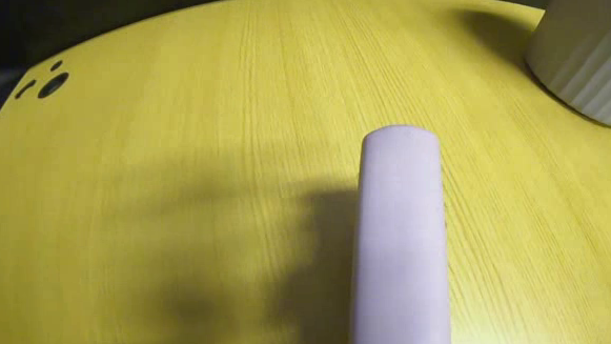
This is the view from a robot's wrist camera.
(1) How far from the camera would you say the point at x=176, y=310 is (m)?
Solution: 0.190 m or so.
(2) Give me the depth of the point at x=287, y=229. Use m.
Solution: About 0.212 m.
(3) Estimate the distance between the camera and the point at x=199, y=159. Use m.
Solution: The point at x=199, y=159 sits about 0.249 m away.
(4) Need the farther of the point at x=119, y=316 and the point at x=414, y=271 from the camera.
Solution: The point at x=119, y=316.
(5) Taking depth into account, what's the distance between the point at x=414, y=271 and the point at x=204, y=314 (m)?
Solution: Roughly 0.150 m.
